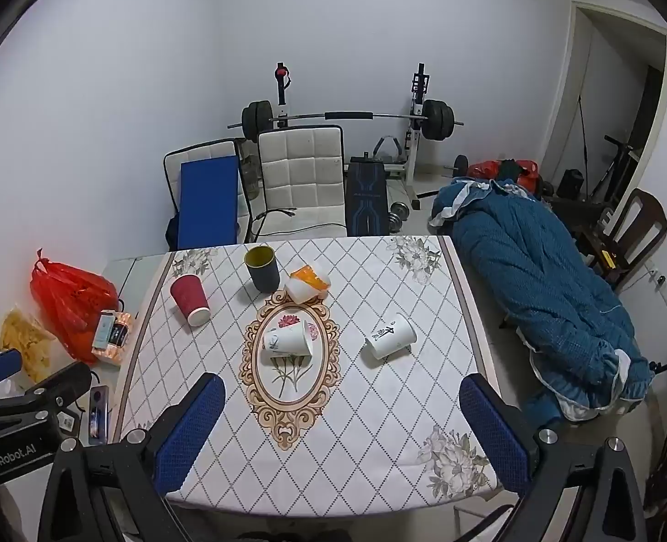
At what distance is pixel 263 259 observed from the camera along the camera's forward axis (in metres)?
0.68

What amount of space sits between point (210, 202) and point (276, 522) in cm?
147.9

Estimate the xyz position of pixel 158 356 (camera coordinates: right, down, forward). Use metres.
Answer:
(-0.449, 0.206, 0.595)

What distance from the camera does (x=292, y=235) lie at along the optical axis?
4.415 ft

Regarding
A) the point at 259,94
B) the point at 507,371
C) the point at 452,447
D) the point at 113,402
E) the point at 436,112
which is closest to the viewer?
the point at 452,447

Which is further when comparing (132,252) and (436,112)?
(436,112)

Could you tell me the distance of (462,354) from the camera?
1.904 ft

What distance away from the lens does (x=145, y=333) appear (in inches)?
25.19

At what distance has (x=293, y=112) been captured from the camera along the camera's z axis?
2092 mm

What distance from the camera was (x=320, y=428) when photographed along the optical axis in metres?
0.49

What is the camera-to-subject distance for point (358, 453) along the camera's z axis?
1.483 feet

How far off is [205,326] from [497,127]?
2.86 meters

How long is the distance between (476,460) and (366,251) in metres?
0.61

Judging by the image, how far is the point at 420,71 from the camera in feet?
5.33

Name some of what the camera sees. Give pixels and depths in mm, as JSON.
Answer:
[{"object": "blue quilt", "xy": [541, 299], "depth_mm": 1052}]

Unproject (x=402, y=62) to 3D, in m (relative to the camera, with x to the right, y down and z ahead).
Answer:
(0.531, -1.692, 1.774)

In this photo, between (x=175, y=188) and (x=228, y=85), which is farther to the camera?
(x=228, y=85)

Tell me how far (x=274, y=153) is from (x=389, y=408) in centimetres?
122.7
